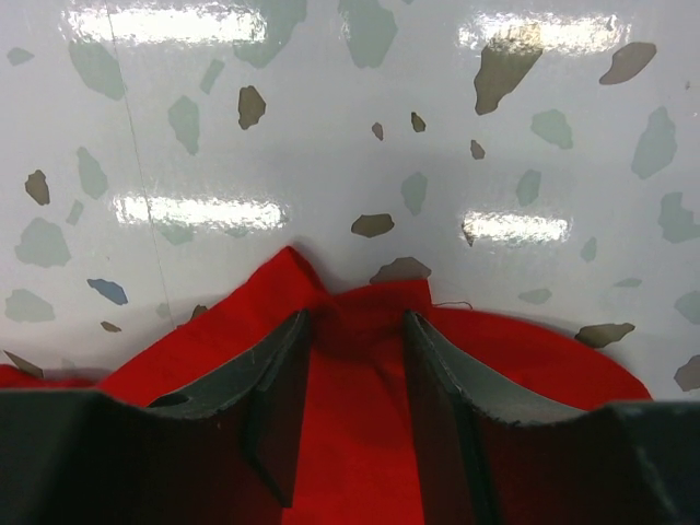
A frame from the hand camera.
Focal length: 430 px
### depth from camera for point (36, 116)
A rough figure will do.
Point (36, 116) sits about 13 cm away.

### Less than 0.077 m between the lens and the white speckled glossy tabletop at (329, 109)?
No.

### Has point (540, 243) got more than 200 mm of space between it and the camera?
No.

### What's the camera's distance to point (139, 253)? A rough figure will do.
It's about 15 cm away.

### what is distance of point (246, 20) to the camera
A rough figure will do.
Maybe 12 cm.

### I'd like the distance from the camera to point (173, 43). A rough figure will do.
Somewhere near 12 cm.

